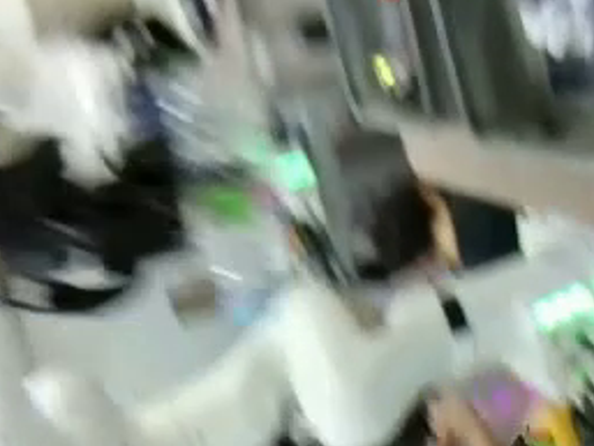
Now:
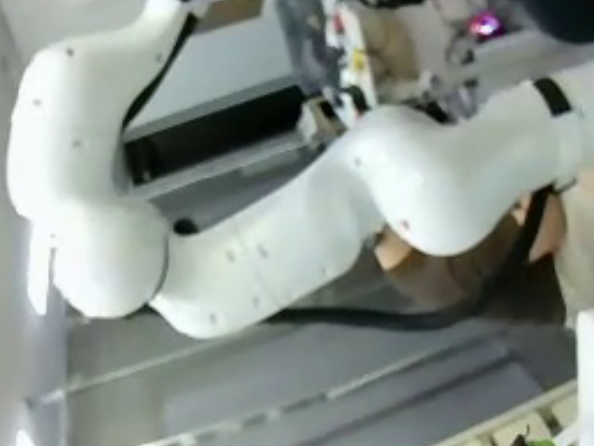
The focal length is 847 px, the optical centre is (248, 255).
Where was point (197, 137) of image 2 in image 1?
hidden
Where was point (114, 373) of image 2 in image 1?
out of view
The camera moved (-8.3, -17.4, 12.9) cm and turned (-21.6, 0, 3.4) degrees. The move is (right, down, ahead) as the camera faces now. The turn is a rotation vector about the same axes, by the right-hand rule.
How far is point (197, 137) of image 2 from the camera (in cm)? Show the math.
Match in image 1: hidden, so can't triangulate
Depth by eye ≈ 567.8 cm
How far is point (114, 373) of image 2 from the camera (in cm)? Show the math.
Match in image 1: out of view, so can't triangulate
Depth by eye ≈ 417.2 cm
